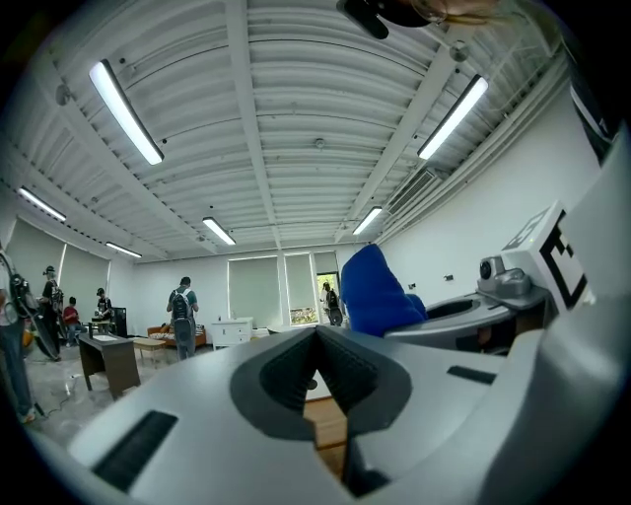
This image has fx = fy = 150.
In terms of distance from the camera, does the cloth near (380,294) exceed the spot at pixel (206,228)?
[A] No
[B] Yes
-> A
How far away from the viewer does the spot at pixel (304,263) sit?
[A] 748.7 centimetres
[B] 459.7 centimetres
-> B
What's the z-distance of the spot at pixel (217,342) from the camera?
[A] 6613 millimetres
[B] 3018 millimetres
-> B
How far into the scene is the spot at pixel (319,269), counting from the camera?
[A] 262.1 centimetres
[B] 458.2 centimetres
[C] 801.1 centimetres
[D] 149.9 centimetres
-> B
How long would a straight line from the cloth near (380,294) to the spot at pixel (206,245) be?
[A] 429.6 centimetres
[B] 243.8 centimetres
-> A
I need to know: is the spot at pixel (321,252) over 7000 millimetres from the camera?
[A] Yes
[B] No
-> B
